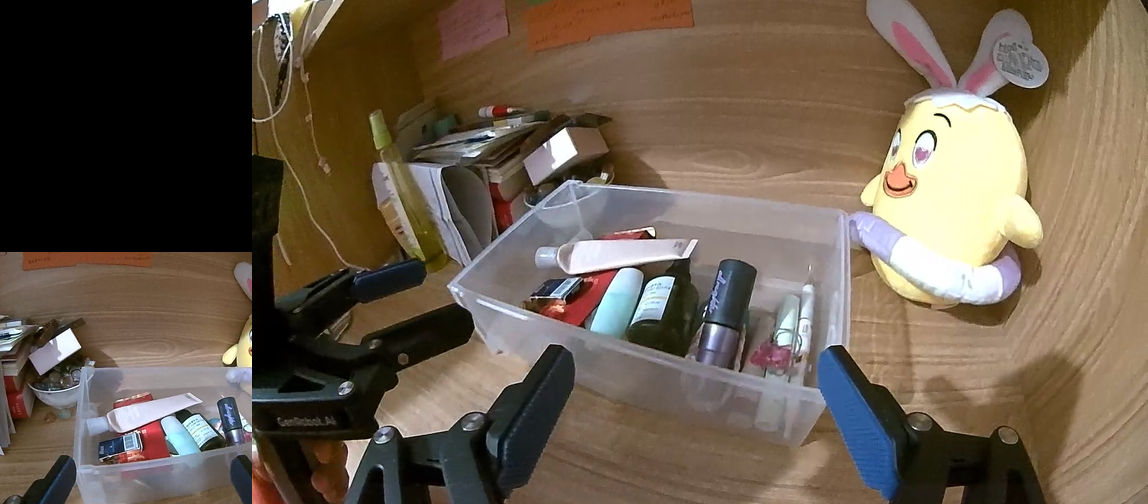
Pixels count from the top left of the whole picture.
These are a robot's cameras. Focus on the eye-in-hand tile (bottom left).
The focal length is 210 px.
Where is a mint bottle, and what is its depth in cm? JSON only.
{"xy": [181, 435], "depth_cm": 23.0}
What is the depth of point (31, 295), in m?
0.260
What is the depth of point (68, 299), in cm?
28.8
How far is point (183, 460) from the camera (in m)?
0.162
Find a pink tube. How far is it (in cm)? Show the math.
Position in the image: (150, 410)
Opposite edges: (141, 402), (146, 424)
Size in pixels = √((146 − 141)² + (424 − 402)²) = 23 px
Actual size ≈ 2.8 cm
Depth = focal length × actual size ÷ size in pixels = 210 × 2.8 ÷ 23 = 25.6 cm
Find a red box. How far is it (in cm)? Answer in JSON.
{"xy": [150, 435], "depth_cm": 24.0}
